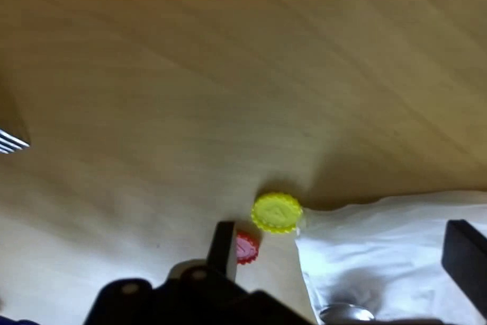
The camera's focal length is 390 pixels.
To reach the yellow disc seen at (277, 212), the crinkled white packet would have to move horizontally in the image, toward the left.
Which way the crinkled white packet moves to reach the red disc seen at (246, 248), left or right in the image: left.
